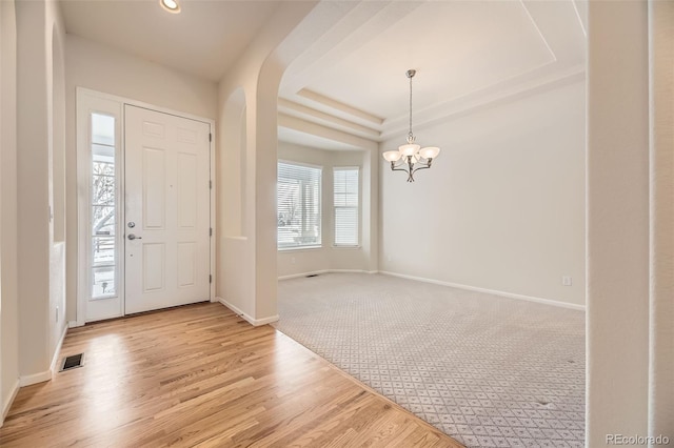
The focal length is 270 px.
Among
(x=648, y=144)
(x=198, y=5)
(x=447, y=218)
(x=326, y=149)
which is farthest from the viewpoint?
(x=326, y=149)

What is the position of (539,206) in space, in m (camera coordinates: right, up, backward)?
(2.89, 0.25, -3.89)

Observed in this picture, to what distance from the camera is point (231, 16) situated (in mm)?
2611

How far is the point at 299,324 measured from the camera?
299 centimetres

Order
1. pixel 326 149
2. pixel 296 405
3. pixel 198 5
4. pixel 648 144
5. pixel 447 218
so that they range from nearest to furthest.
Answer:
pixel 648 144 < pixel 296 405 < pixel 198 5 < pixel 447 218 < pixel 326 149

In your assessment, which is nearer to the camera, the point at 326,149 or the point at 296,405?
the point at 296,405

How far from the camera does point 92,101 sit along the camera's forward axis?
297cm

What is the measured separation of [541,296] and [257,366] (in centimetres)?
395

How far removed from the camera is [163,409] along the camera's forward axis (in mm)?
1616

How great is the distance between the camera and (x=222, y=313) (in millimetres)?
3303

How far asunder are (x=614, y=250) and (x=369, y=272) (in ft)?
17.2

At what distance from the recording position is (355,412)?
1594 mm

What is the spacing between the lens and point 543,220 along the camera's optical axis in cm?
386

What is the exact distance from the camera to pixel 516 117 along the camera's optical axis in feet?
13.3

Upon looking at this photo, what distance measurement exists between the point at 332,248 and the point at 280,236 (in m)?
1.27

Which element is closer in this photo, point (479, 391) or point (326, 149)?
point (479, 391)

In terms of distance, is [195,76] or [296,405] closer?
[296,405]

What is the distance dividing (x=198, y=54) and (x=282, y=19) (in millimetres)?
1299

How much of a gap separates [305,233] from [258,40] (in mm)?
3808

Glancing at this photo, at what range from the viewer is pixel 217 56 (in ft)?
10.5

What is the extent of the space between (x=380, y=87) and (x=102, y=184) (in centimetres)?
375

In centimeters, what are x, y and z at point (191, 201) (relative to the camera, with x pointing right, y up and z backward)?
(-193, 30, -361)

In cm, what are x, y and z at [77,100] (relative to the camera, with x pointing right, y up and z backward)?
(-273, 130, -287)
